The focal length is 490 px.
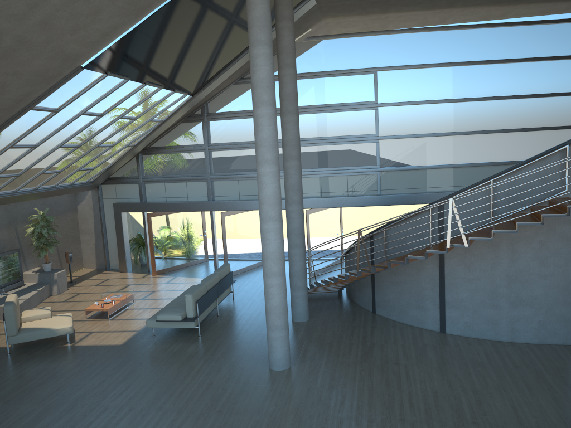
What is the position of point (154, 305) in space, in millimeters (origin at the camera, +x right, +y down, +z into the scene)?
(-3295, 2287, 12407)

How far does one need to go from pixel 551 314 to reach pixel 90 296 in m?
11.1

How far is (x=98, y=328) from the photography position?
10.9 metres

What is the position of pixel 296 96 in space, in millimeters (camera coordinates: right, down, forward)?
(221, -2390, 10070)

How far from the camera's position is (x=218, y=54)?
36.9ft

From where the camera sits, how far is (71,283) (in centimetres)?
1500

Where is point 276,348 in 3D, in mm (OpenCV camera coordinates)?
(-154, 2251, 8301)

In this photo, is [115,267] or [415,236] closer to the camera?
[415,236]

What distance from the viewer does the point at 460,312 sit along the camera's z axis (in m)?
9.32

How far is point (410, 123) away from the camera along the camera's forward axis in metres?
13.7

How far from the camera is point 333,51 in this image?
44.7ft

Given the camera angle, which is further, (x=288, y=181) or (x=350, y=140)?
(x=350, y=140)

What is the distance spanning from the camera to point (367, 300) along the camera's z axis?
11112 mm

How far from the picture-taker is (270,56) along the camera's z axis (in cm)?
775

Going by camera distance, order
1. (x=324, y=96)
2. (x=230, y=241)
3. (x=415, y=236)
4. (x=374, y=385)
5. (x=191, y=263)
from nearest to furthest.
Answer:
(x=374, y=385) → (x=415, y=236) → (x=324, y=96) → (x=230, y=241) → (x=191, y=263)

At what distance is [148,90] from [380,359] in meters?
7.37

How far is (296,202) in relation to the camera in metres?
10.3

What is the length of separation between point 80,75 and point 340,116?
24.2 ft

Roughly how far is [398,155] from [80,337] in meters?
9.24

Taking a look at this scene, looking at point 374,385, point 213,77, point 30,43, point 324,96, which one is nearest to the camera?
point 30,43

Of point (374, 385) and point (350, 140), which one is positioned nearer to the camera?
point (374, 385)

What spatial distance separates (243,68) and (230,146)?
2.28 metres

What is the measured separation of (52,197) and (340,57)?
9.82 metres
